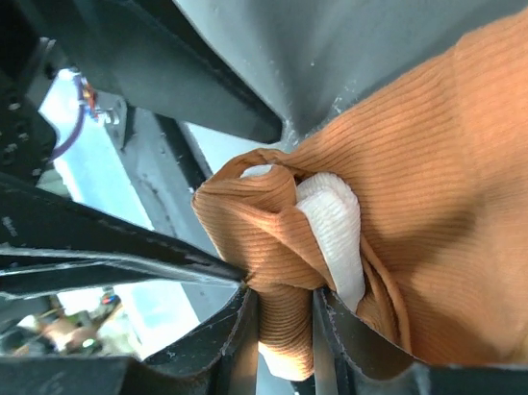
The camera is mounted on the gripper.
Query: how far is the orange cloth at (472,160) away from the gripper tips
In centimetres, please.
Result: 8.7 cm
